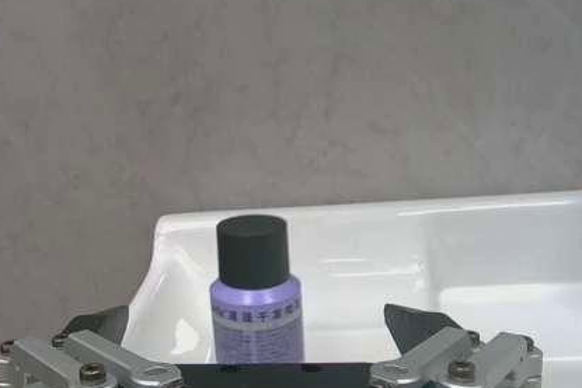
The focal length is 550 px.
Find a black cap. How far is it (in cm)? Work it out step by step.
Location: (253, 252)
Edges: (250, 214), (255, 288)
Size in the image = √((255 - 250)² + (288 - 214)²) = 74 px
Physical size ≈ 3.5 cm
Distance = focal length · physical size / size in the image = 550 · 3.5 / 74 = 26.0 cm
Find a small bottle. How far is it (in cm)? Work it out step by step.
Location: (257, 297)
Edges: (210, 292), (300, 287)
Size in the image = √((300 - 210)² + (292 - 287)²) = 90 px
Physical size ≈ 4.1 cm
Distance = focal length · physical size / size in the image = 550 · 4.1 / 90 = 25.1 cm
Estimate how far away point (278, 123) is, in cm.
44.5
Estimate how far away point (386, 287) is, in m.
0.415
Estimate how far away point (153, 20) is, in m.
0.436
